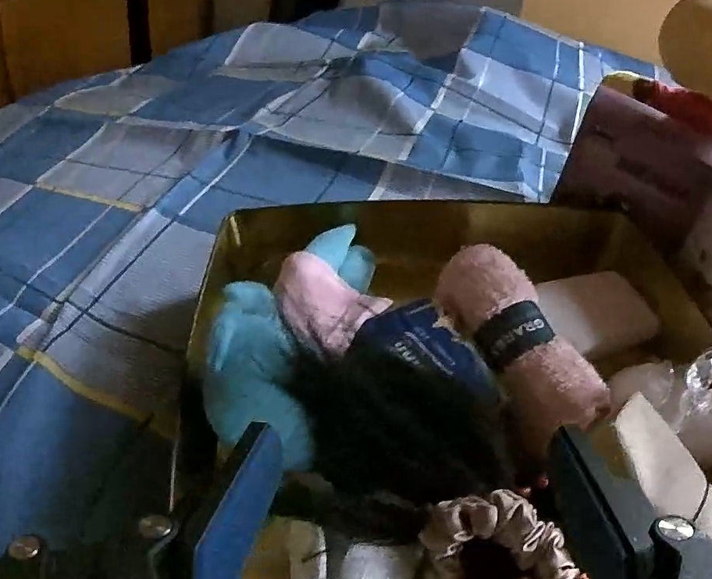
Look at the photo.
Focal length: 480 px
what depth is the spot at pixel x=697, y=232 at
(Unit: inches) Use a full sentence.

In this image, the depth of the spot at pixel x=697, y=232 is roughly 10.1 inches.

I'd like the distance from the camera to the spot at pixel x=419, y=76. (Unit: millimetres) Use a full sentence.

From the lens, the spot at pixel x=419, y=76 is about 563 millimetres away.

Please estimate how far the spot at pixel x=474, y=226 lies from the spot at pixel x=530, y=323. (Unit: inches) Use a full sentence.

The spot at pixel x=474, y=226 and the spot at pixel x=530, y=323 are 3.9 inches apart.

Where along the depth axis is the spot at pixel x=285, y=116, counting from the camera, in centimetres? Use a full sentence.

In this image, the depth of the spot at pixel x=285, y=116 is roughly 48.4 centimetres.

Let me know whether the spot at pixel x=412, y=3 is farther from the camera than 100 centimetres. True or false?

false

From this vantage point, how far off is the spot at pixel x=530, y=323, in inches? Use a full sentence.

The z-distance from the camera to the spot at pixel x=530, y=323 is 8.8 inches.

